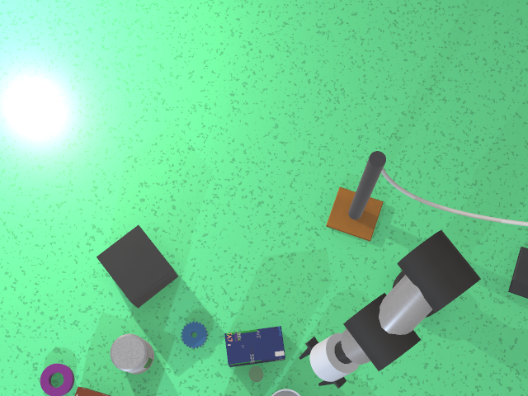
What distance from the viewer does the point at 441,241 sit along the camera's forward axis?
1172 mm

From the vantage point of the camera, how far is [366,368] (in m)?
1.676

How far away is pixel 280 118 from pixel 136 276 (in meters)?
0.496

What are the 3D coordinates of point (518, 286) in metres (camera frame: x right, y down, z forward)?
(0.547, 0.191, 1.705)

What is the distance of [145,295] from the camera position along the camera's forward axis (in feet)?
5.464

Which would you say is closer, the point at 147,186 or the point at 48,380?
the point at 48,380

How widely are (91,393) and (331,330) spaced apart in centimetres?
51.4

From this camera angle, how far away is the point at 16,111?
183.7 centimetres

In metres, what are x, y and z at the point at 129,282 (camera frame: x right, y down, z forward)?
(-0.277, 0.175, 1.638)

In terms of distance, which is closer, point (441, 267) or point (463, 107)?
point (441, 267)

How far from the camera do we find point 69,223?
1.765m

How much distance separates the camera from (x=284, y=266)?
1736 millimetres

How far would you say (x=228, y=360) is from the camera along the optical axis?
5.269 ft

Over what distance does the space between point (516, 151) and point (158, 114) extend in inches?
32.33

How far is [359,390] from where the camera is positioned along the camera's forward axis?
5.461 ft

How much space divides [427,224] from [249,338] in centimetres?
47.5
